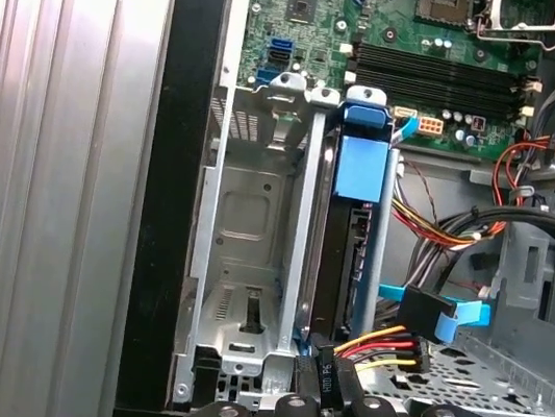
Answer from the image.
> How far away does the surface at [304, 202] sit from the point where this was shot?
Looks like 182 millimetres.
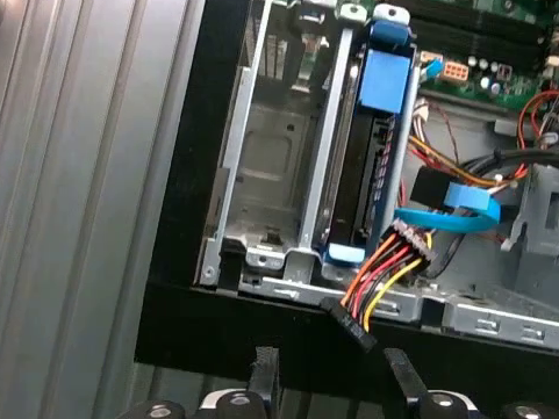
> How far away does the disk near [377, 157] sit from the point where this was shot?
Looks like 217 millimetres.
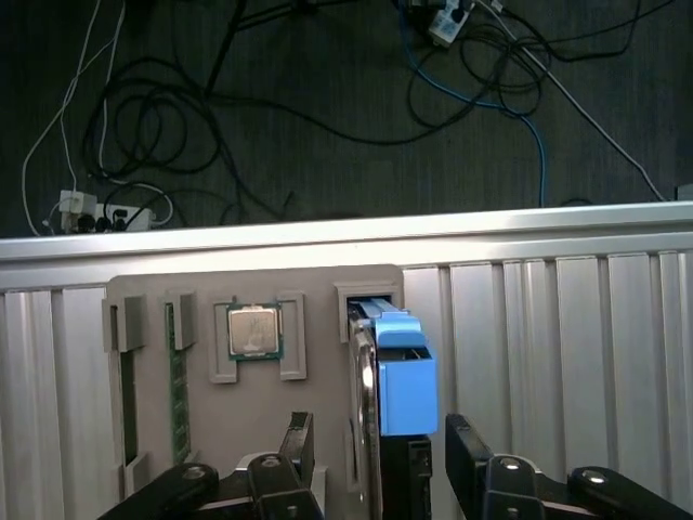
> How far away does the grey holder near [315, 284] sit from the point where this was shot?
Looks like 300 millimetres.
